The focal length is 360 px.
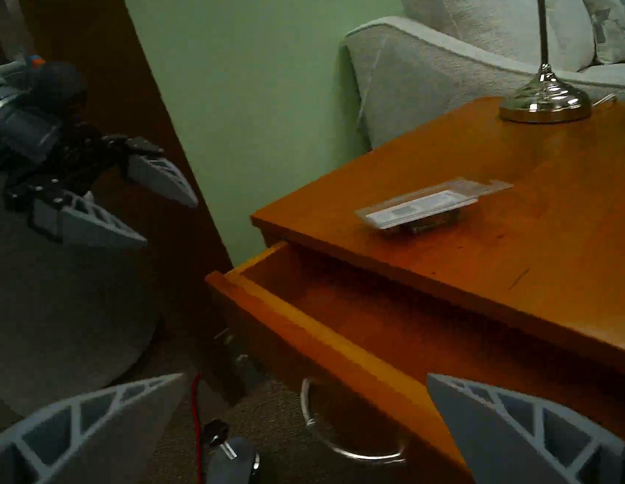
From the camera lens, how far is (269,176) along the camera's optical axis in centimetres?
93.4

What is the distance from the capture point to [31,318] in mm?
911

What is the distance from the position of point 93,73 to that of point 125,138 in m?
0.390

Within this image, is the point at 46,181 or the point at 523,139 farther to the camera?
the point at 523,139

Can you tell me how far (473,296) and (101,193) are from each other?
2.160ft

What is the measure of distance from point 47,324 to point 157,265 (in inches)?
20.30

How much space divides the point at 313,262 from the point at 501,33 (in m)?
0.817

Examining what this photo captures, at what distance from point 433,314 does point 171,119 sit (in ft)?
2.003

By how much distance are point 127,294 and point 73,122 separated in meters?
0.979

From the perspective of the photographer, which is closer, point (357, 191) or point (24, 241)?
point (357, 191)

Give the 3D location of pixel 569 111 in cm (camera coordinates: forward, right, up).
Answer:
(51.4, 39.1, 20.5)

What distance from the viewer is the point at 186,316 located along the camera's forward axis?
2.681ft

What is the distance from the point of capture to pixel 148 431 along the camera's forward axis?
0.083m

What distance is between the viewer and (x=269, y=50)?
863 mm

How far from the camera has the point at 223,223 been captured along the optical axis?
2.872ft

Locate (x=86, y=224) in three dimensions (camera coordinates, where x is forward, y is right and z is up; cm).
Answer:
(24.3, -16.0, 1.5)

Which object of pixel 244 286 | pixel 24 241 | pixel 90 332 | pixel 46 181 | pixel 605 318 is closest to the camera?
pixel 605 318

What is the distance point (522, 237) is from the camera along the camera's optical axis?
291 mm

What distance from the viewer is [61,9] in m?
0.531

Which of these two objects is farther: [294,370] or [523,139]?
[523,139]

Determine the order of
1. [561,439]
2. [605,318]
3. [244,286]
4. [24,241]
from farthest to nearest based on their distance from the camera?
1. [24,241]
2. [244,286]
3. [605,318]
4. [561,439]

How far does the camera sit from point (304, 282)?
477 mm

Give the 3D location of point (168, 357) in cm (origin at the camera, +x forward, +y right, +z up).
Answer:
(121.4, -51.2, -40.3)
